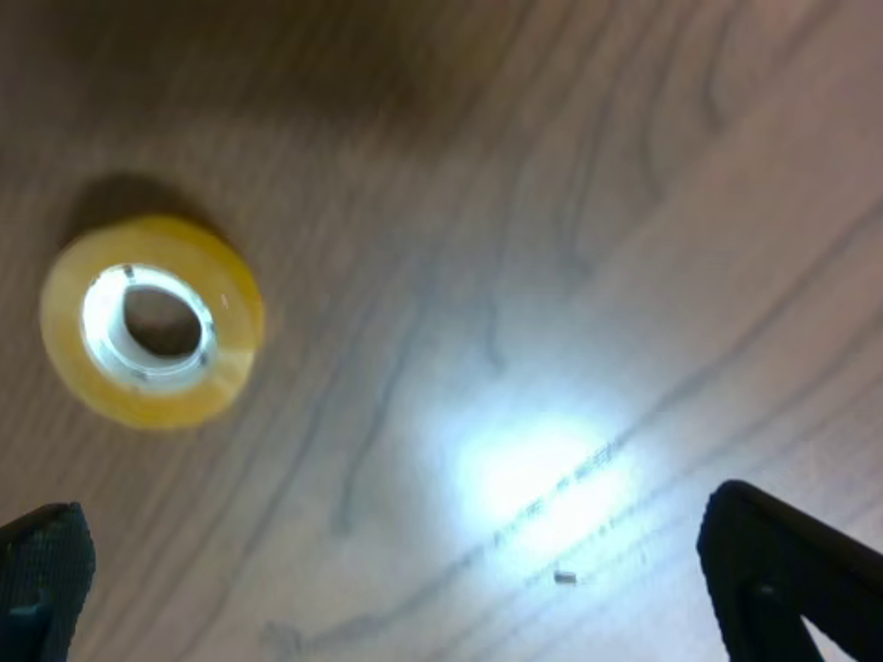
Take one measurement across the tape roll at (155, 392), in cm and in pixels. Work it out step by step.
True size ≈ 5.6 cm
Opposite edges: (41, 322), (262, 322)
Apparent size = 262 - 41 = 221 px
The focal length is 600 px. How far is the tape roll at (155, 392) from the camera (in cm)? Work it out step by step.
Distance = focal length * true size / apparent size = 600 * 5.6 / 221 = 15.2 cm
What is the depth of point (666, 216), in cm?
16.4
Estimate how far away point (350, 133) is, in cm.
15.6
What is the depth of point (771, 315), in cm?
17.4
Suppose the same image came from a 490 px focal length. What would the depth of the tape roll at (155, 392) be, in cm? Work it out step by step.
Distance = focal length * true size / apparent size = 490 * 5.6 / 221 = 12.4 cm
